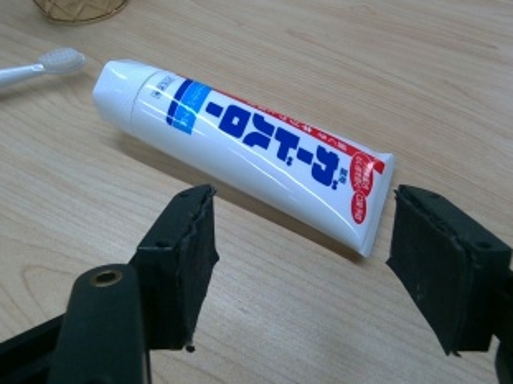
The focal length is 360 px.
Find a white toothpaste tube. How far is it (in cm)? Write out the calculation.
Position in the image: (309, 172)
Edge pixels: (107, 64), (381, 207)
Span in pixels = sqrt((381 - 107)^2 + (207 - 64)^2) = 309 px
Physical span: about 15.2 cm
Depth = focal length * physical span / span in pixels = 360 * 15.2 / 309 = 17.7 cm
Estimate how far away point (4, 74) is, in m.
0.213
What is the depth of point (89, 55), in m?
0.247
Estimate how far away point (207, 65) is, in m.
0.242
